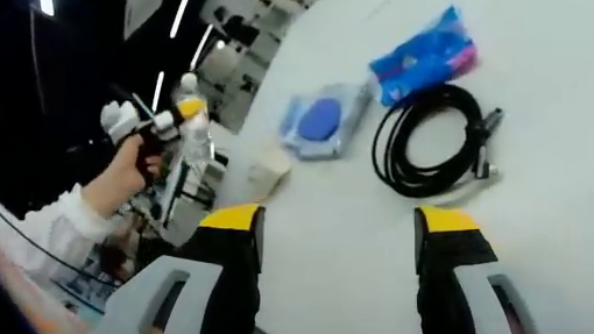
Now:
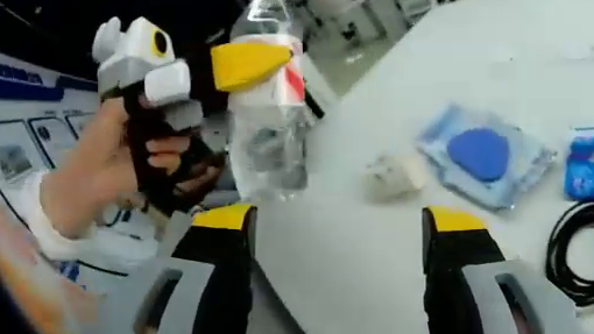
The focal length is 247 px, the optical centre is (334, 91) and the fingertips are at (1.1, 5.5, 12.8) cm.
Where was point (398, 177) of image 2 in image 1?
[261, 171]
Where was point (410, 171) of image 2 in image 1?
[267, 161]
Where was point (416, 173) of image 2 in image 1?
[275, 161]
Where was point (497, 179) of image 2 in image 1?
[334, 132]
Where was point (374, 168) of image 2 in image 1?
[246, 173]
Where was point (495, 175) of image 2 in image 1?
[331, 129]
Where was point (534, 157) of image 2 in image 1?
[355, 97]
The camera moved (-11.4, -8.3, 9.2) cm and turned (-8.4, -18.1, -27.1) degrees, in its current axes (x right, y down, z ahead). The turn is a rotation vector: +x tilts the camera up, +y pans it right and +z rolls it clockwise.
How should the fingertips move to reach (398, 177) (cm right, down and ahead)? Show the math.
Match in image 1: (261, 171)
Lens distortion: too large to triangulate
Estimated depth ≈ 30.6 cm
Right of the camera ≈ 8.6 cm
Down from the camera ≈ 11.4 cm
From the fingertips = (right, down, depth) − fingertips = (8.6, 11.4, 30.6) − (1.1, 5.5, 12.8) = (7.5, 5.9, 17.8) cm
Between the fingers? no
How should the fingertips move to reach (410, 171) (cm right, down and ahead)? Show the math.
Match in image 1: (267, 161)
Lens distortion: too large to triangulate
Estimated depth ≈ 30.4 cm
Right of the camera ≈ 10.1 cm
Down from the camera ≈ 10.6 cm
From the fingertips = (right, down, depth) − fingertips = (10.1, 10.6, 30.4) − (1.1, 5.5, 12.8) = (9.0, 5.1, 17.6) cm
Between the fingers? no
